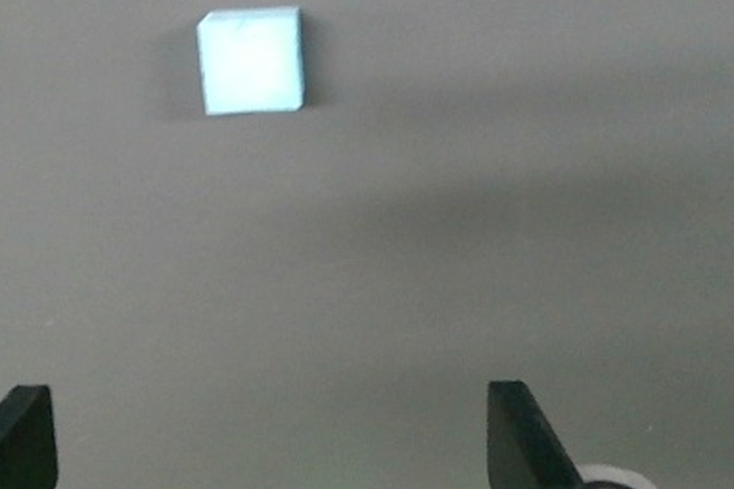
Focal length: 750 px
**Give me the in-plane correction for aiming the gripper at the blue block seen at (x=252, y=62). Give it in centimeters.**
left 3.3, up 9.0

**Suppose you drive the end effector forward by 70 centimeters. Would you still come up short of the blue block seen at (x=252, y=62)?**
no

